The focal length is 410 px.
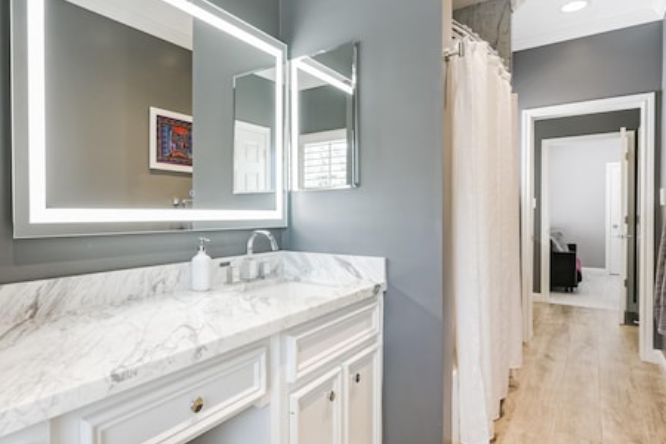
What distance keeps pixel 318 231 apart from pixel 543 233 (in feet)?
14.7

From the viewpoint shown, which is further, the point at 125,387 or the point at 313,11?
the point at 313,11

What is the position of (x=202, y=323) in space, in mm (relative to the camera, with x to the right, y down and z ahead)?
(-364, 278, 1102)

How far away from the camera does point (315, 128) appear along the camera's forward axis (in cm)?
198

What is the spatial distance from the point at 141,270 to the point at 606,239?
26.6ft

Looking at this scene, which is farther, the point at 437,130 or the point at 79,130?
the point at 437,130

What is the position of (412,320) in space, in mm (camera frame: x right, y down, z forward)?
(309, 400, 1741)

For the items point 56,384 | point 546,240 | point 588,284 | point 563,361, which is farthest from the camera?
point 588,284

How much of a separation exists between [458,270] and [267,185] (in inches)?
36.6

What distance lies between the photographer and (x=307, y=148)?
6.60 ft

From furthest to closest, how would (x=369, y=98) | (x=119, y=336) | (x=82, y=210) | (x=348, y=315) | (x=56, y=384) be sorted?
(x=369, y=98), (x=348, y=315), (x=82, y=210), (x=119, y=336), (x=56, y=384)

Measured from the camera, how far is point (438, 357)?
66.5 inches

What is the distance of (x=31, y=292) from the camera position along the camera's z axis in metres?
1.07

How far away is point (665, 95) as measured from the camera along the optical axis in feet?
10.9

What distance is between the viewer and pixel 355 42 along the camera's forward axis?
185cm

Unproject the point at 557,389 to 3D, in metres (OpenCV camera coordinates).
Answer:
(1.41, 1.07, 2.86)

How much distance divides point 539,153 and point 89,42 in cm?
583

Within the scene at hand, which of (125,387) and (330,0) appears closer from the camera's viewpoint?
(125,387)

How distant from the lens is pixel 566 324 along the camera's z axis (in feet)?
14.6

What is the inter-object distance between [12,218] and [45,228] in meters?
0.08

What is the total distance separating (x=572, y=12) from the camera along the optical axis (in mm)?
3379

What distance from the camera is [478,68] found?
6.20 feet

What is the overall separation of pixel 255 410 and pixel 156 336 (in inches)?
16.9
